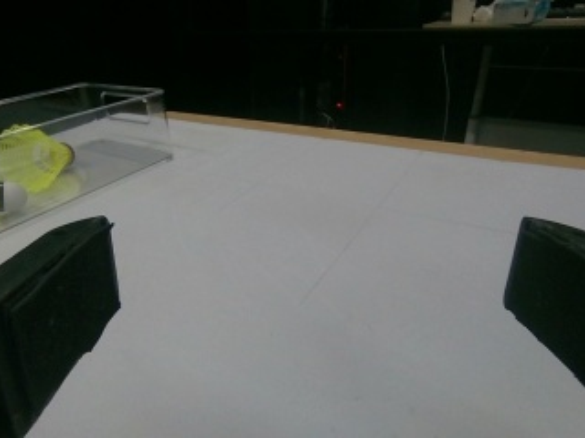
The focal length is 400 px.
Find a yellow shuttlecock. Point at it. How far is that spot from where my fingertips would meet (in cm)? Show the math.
Where the fingertips would meet: pixel (308, 242), depth ≈ 11.2 cm
Yellow shuttlecock: pixel (33, 157), depth ≈ 32.4 cm
Forward = object depth - fingertip depth = 32.4 - 11.2 = 21.2 cm
Right of the fingertips ≈ -20.8 cm
Down from the fingertips ≈ -5.7 cm
Distance = sqrt(forward^2 + right^2 + down^2) = sqrt(21.2^2 + (-20.8)^2 + (-5.7)^2) = 30.2 cm
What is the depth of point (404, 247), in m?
0.278
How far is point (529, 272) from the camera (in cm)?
7.9
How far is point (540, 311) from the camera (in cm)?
7.7
